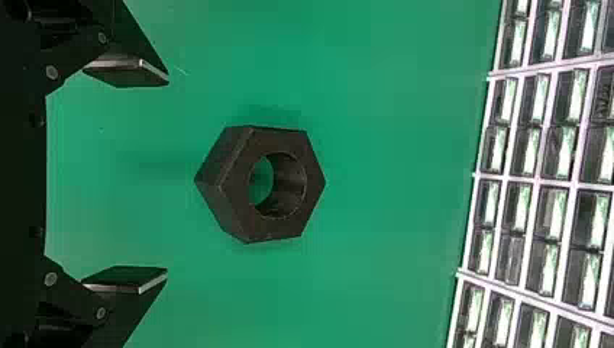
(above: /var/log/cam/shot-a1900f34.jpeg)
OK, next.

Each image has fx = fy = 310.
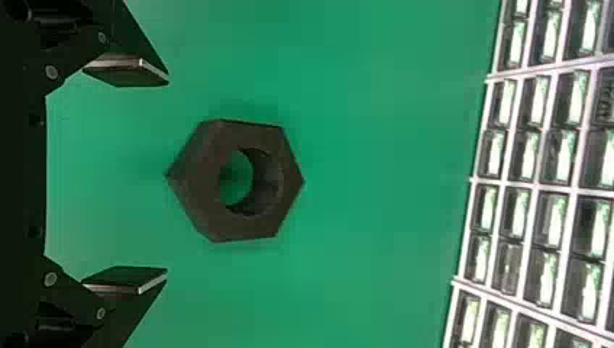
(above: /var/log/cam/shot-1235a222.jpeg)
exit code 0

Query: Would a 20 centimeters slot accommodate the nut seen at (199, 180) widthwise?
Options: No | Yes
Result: Yes
